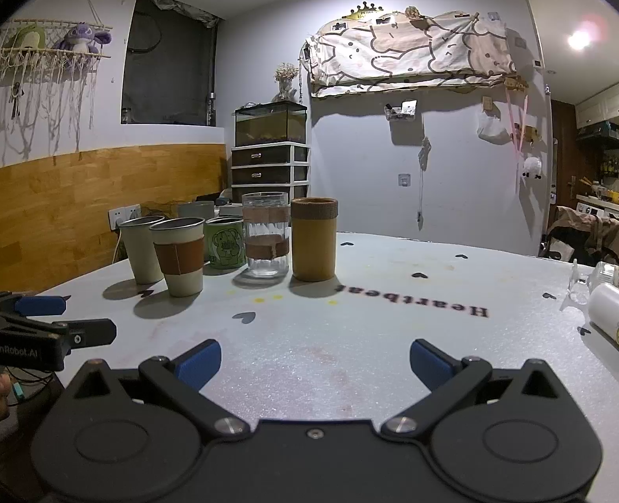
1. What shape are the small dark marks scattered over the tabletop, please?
The small dark marks are heart-shaped.
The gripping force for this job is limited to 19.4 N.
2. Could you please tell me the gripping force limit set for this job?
19.4 N
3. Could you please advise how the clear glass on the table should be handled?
Gently, with a light grip
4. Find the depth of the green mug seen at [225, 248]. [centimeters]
49.2 centimetres
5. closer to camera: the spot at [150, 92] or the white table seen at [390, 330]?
The white table seen at [390, 330]
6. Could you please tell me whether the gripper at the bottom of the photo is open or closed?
Open
